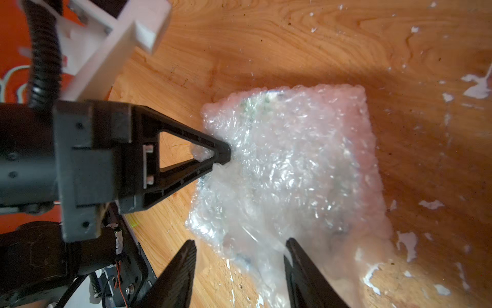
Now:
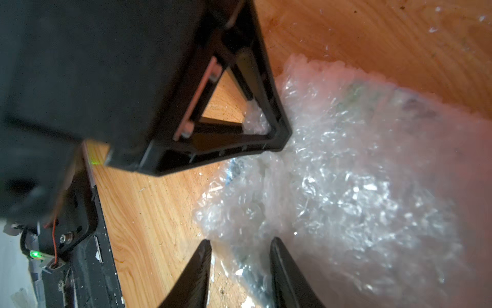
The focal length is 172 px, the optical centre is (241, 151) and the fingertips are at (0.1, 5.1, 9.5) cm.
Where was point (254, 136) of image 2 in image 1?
[203, 162]
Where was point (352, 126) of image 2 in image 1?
[258, 127]
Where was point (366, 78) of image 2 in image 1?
[249, 95]
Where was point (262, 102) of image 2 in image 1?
[194, 142]
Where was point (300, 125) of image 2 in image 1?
[231, 140]
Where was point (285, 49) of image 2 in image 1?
[226, 87]
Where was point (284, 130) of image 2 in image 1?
[220, 149]
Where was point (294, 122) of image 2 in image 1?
[226, 140]
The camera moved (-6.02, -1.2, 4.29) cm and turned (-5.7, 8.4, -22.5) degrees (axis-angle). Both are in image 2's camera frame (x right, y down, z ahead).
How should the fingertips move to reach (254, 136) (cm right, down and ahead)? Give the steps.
Same point in image 1: (203, 162)
Lens distortion: small
With the camera's turn undone = (203, 162) rotated by (5.7, -8.4, 22.5) degrees = (178, 124)
Shift in x = 178 − 254 = -76 px
Pixels from centre = 178 − 241 = -63 px
Depth = (focal length × move right − pixels from centre × move ahead) / shift = (172 × (-6.02) − (-63) × 4.29) / (-76) = (-1035.44 − (-270.27)) / (-76) = -765.17 / (-76) = 10.1 cm
Right of the camera = (x − centre x) × depth / focal length = (254 − 241) × 10.1 / 172 = 0.8 cm
Down from the camera = (y − centre y) × depth / focal length = (136 − 151) × 10.1 / 172 = -0.9 cm
Offset = (right, down, depth) − fingertips = (0.8, -0.9, 10.1) − (0.1, 5.1, 9.5) = (0.7, -6.0, 0.6) cm
Is that point where the fingertips would close? no
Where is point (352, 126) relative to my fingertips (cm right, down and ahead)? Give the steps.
Same point in image 1: (258, 127)
Lens distortion: small
With the camera's turn undone = (258, 127) rotated by (5.7, -8.4, 22.5) degrees = (245, 113)
Shift in x = 245 − 352 = -107 px
Pixels from centre = 245 − 241 = 4 px
Depth = (focal length × move right − pixels from centre × move ahead) / shift = (172 × (-6.02) − 4 × 4.29) / (-107) = (-1035.44 − 17.16) / (-107) = -1052.6 / (-107) = 9.8 cm
Right of the camera = (x − centre x) × depth / focal length = (352 − 241) × 9.8 / 172 = 6.3 cm
Down from the camera = (y − centre y) × depth / focal length = (126 − 151) × 9.8 / 172 = -1.4 cm
Offset = (right, down, depth) − fingertips = (6.3, -1.4, 9.8) − (0.1, 5.1, 9.5) = (6.2, -6.5, 0.3) cm
Is that point where the fingertips would close? no
